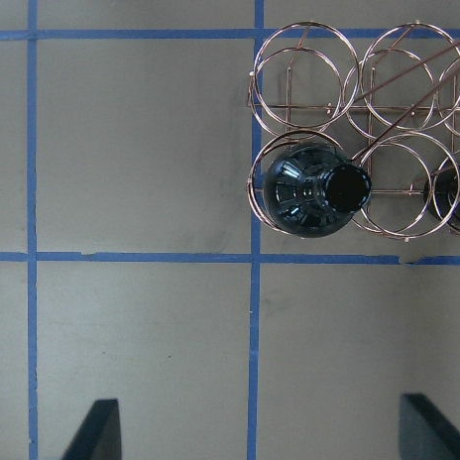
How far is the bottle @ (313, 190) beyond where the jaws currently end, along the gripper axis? Along the gripper's pointing direction, the bottle @ (313, 190) lies ahead of the fingertips by 10.8 centimeters.
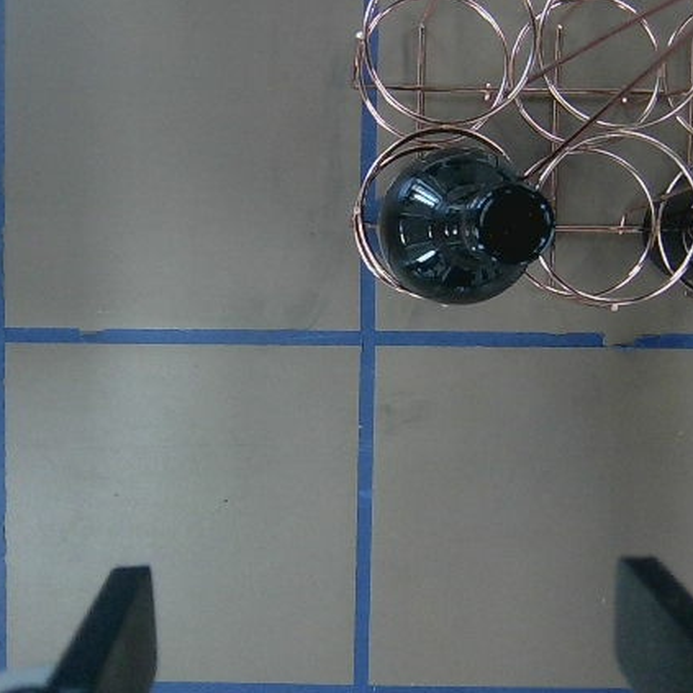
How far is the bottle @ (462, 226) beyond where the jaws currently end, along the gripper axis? Along the gripper's pointing direction, the bottle @ (462, 226) lies ahead of the fingertips by 10.4 centimeters.
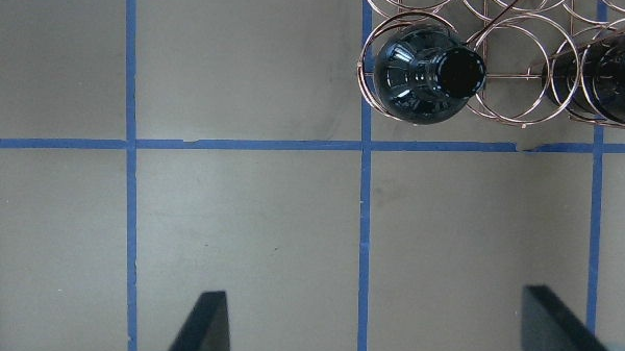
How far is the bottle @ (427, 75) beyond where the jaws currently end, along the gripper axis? Along the gripper's pointing direction, the bottle @ (427, 75) lies ahead of the fingertips by 10.2 centimeters.
